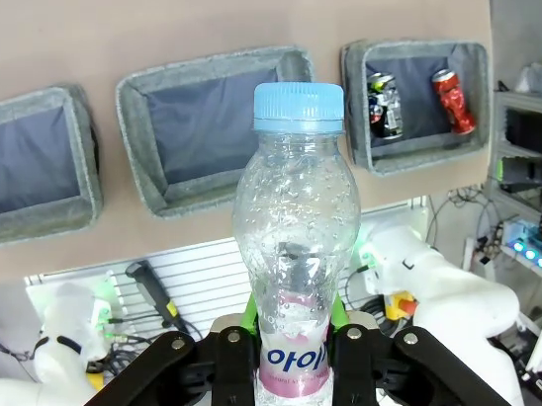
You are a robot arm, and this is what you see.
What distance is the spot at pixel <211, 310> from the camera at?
876 mm.

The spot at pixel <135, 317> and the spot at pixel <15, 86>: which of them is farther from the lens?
The spot at pixel <135, 317>.

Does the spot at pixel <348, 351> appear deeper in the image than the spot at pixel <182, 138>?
Nope.

